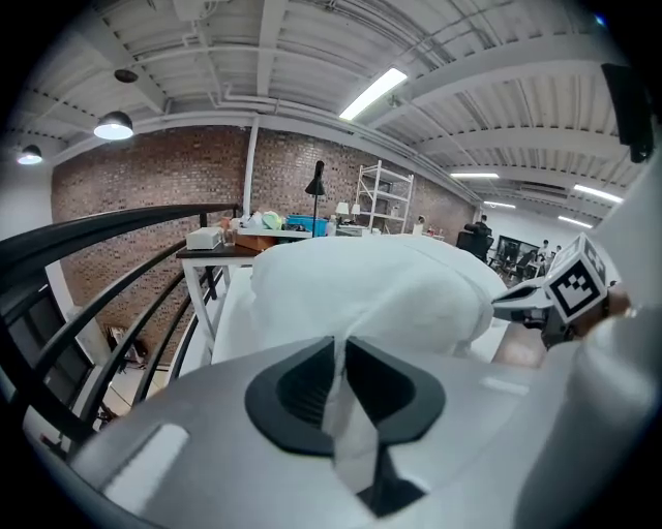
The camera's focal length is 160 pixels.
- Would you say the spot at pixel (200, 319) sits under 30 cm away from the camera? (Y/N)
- N
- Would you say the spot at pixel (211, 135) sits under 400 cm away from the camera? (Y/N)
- Y
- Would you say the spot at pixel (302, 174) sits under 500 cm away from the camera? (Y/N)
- Y
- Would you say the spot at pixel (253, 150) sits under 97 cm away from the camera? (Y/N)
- N
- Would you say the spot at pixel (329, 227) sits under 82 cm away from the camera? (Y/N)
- N
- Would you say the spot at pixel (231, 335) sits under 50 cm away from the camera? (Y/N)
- Y
